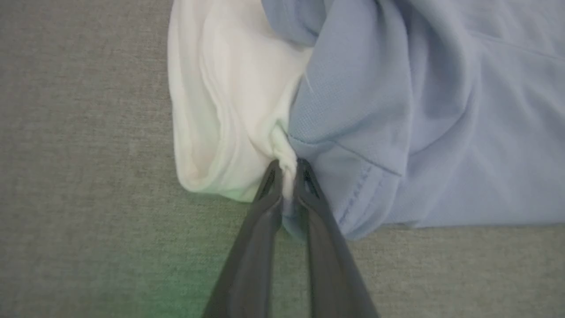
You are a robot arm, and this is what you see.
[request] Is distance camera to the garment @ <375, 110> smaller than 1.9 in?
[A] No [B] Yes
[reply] A
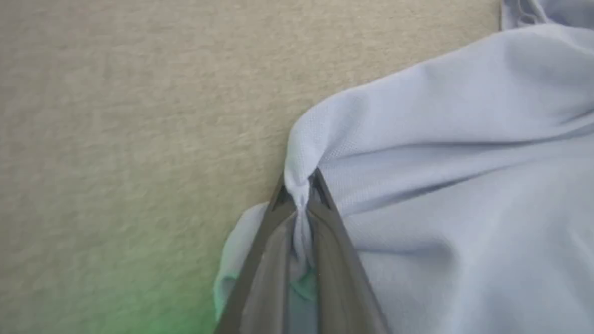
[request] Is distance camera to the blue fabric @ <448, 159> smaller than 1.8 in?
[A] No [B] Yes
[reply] A
